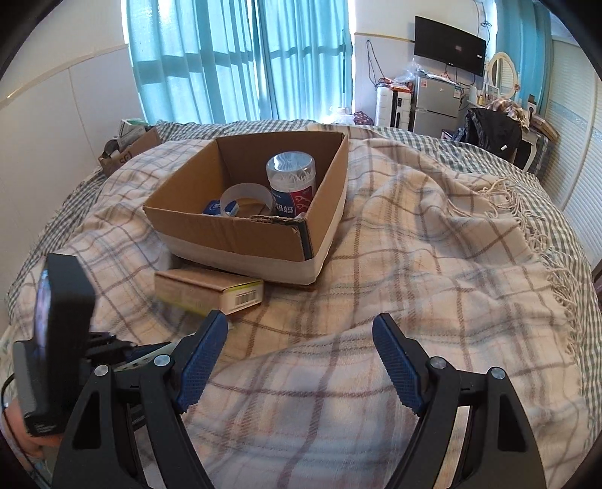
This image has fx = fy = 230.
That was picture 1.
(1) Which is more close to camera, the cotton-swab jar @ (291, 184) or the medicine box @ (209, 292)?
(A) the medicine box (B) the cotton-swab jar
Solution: A
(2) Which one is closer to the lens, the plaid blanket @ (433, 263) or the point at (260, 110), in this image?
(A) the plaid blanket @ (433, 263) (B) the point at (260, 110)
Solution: A
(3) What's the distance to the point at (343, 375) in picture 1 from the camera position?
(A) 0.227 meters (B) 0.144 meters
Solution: B
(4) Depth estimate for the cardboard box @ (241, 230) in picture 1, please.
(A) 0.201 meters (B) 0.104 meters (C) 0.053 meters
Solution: A
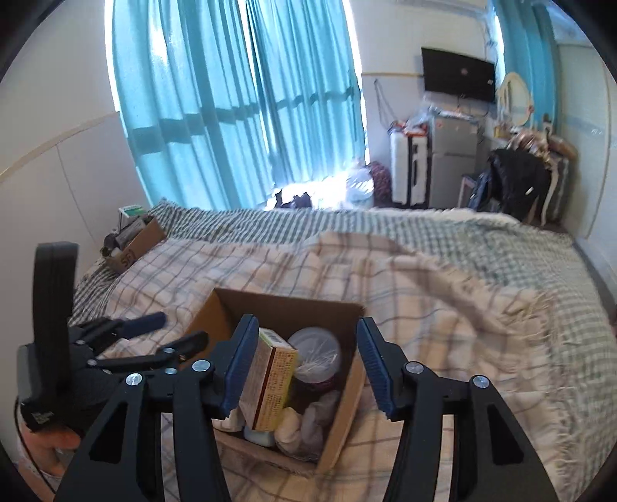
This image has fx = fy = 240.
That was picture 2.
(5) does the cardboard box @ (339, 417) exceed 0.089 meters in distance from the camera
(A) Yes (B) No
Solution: A
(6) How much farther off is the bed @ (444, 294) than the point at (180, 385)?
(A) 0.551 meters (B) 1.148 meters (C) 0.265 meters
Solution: C
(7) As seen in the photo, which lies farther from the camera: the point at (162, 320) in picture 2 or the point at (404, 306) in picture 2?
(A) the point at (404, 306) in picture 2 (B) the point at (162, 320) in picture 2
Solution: A
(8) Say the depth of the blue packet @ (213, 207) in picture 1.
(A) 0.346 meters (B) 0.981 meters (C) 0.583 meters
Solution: A
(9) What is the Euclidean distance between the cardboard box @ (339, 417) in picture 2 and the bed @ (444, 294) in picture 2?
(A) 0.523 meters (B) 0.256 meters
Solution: B
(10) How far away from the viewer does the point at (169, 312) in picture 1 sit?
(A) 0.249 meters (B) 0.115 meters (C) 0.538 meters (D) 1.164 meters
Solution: A
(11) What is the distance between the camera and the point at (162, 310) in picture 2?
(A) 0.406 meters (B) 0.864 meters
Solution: A
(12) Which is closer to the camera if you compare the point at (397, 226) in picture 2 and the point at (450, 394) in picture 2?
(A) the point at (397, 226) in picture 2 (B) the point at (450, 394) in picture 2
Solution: B
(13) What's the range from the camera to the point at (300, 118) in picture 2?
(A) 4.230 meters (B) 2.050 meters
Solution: B
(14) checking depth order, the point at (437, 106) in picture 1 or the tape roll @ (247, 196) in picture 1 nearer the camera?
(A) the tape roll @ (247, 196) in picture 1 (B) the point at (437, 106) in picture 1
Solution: A
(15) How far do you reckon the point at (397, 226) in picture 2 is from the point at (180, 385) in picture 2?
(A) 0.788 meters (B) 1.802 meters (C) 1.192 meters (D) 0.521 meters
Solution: D
